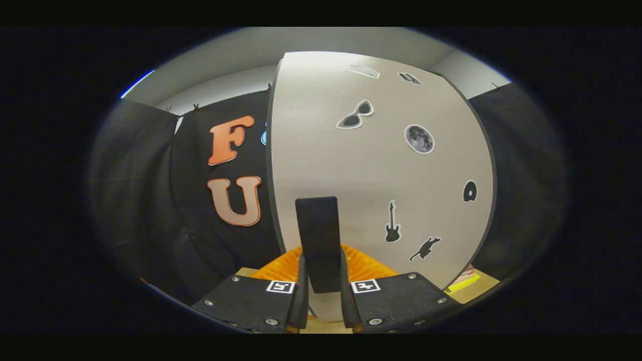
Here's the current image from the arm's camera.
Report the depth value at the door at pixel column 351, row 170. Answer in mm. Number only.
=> 155
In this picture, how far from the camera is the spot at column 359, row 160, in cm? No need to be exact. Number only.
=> 15
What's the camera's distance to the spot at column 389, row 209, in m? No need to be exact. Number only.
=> 0.16
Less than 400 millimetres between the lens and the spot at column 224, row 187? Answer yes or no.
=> no
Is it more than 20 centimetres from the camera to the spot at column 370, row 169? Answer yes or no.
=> no
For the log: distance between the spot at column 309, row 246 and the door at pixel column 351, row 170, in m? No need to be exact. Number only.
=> 0.09
